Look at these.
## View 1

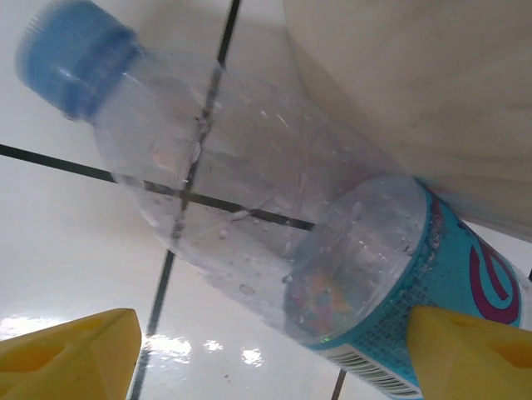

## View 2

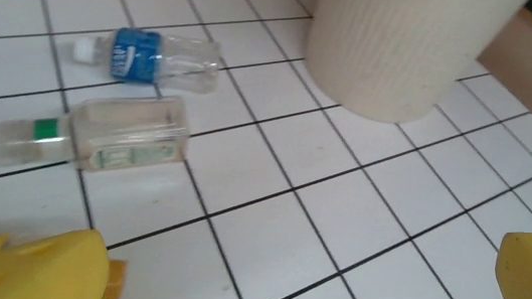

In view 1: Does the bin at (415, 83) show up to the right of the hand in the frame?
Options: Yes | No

Yes

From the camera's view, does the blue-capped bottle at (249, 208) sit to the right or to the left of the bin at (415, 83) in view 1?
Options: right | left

left

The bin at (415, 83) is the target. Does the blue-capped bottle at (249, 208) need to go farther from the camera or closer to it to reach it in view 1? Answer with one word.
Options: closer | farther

closer

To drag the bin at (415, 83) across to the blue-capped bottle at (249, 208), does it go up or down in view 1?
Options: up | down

down

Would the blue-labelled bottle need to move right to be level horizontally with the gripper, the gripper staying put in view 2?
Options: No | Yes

Yes

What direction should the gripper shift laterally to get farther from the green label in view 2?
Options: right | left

right

